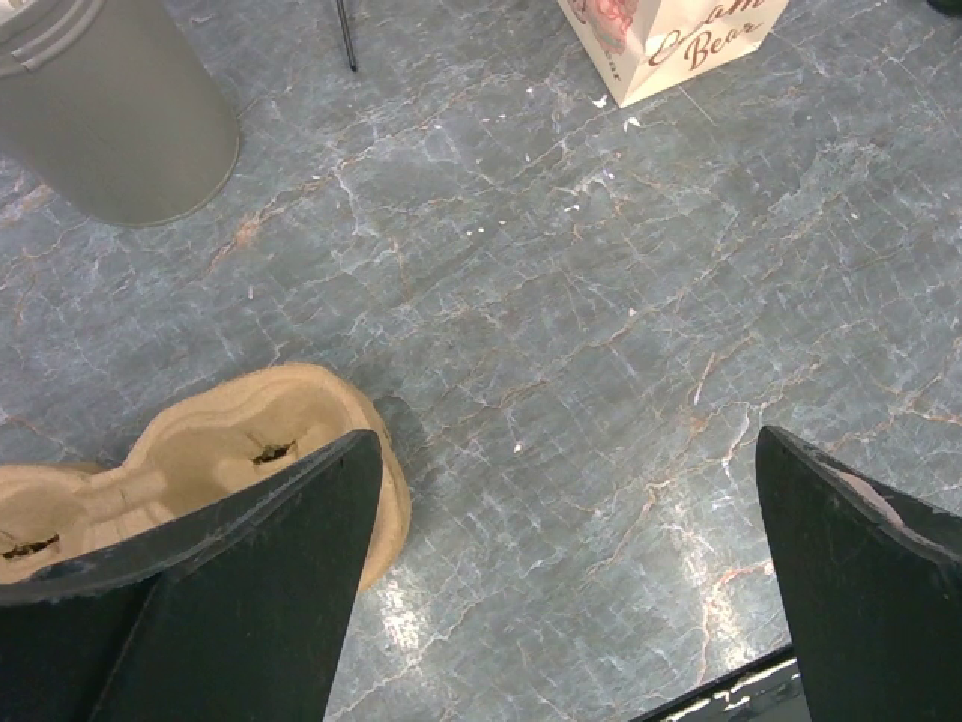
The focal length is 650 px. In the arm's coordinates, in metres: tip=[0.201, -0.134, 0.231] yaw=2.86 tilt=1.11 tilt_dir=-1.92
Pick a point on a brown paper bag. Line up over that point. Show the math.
Brown paper bag: pixel (654, 41)
Spot straight below the gripper: (518, 483)
Error right in the image ≈ 0.071 m
Error up in the image ≈ 0.241 m
Image right, in the arm's axes = (cos(yaw), sin(yaw)) = (cos(2.86), sin(2.86)) = (-0.961, 0.278)
Image up, in the arm's axes = (-sin(yaw), cos(yaw)) = (-0.278, -0.961)
Move = error right · image right + error up · image up = 0.071 · (-0.961, 0.278) + 0.241 · (-0.278, -0.961) = (-0.135, -0.212) m
Target = tip + move = (0.201, -0.134) + (-0.135, -0.212) = (0.066, -0.346) m
Length of the move = √((-0.135)² + (-0.212)²) = 0.251 m
Lined up before the move (within 0.02 m)? 0.251 ≥ 0.02, so no
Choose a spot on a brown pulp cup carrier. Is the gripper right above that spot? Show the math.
Brown pulp cup carrier: pixel (17, 518)
Spot straight below the gripper: (518, 483)
Error right in the image ≈ -0.214 m
Error up in the image ≈ -0.017 m
Image right, in the arm's axes = (cos(yaw), sin(yaw)) = (cos(2.86), sin(2.86)) = (-0.961, 0.278)
Image up, in the arm's axes = (-sin(yaw), cos(yaw)) = (-0.278, -0.961)
Move = error right · image right + error up · image up = -0.214 · (-0.961, 0.278) + (-0.017) · (-0.278, -0.961) = (0.210, -0.043) m
Target = tip + move = (0.201, -0.134) + (0.210, -0.043) = (0.411, -0.177) m
Length of the move = √(0.210² + (-0.043)²) = 0.214 m
Lined up (within 0.02 m)? 0.214 ≥ 0.02, so no
